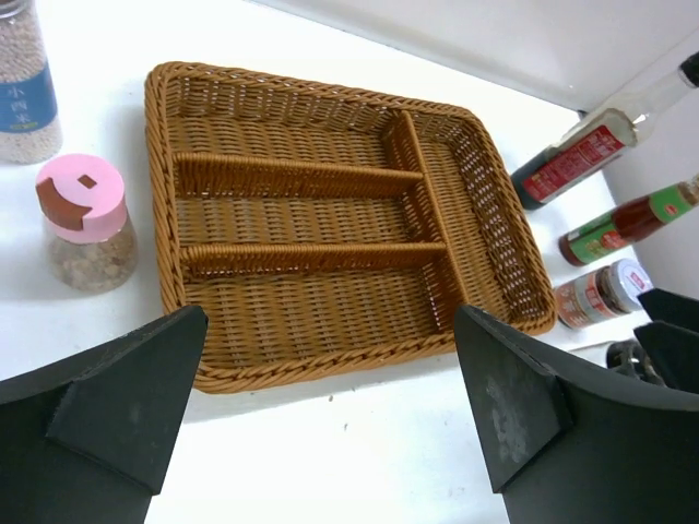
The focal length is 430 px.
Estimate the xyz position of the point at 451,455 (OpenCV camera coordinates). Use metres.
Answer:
(0.105, 0.179, 0.404)

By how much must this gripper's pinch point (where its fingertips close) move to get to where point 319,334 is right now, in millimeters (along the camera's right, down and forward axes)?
(-15, 44, 239)

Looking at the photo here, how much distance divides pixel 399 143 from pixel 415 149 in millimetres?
32

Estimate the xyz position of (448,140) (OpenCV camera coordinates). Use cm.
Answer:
(14.2, -16.9, 56.3)

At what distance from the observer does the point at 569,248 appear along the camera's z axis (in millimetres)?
597

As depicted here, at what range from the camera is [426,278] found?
45.7cm

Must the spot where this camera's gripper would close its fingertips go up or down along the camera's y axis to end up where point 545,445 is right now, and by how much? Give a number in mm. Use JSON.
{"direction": "down", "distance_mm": 18}

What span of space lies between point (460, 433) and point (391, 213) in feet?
0.80

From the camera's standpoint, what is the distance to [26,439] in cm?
6.9

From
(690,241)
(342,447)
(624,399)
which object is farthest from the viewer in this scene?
(690,241)

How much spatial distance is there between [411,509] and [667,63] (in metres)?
0.83

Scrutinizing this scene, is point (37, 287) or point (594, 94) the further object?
point (594, 94)

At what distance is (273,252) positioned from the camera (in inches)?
13.56

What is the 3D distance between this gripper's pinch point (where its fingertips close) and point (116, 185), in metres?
0.19

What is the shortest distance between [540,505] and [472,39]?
72.7 cm

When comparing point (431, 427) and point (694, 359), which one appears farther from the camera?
point (431, 427)

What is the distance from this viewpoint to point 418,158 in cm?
46.2

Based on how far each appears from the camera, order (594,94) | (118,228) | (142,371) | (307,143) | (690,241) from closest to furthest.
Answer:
1. (142,371)
2. (118,228)
3. (307,143)
4. (690,241)
5. (594,94)

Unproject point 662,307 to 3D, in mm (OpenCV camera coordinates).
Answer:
(205, 25, 269)

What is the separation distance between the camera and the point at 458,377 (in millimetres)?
444

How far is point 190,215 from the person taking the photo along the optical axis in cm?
38.0

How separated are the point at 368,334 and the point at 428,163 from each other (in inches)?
9.81

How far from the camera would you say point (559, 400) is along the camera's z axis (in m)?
0.08

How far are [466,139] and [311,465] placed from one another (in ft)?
1.40

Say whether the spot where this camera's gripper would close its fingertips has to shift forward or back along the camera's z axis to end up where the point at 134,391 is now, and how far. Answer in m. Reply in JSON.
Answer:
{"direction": "back", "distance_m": 0.047}

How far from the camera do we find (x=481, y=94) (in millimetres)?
679

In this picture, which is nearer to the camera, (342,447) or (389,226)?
(342,447)
